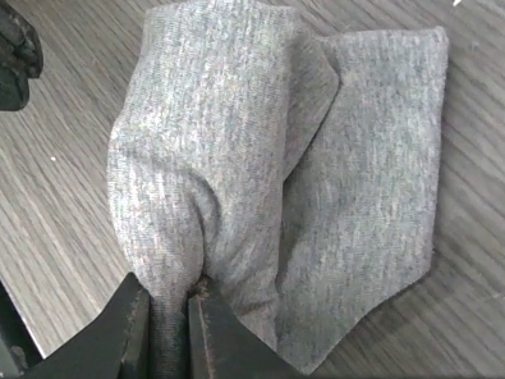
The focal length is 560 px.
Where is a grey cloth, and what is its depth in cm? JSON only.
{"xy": [278, 133], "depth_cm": 13.0}
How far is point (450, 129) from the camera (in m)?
0.144
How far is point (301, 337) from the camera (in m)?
0.149
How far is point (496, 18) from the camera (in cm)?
14.2
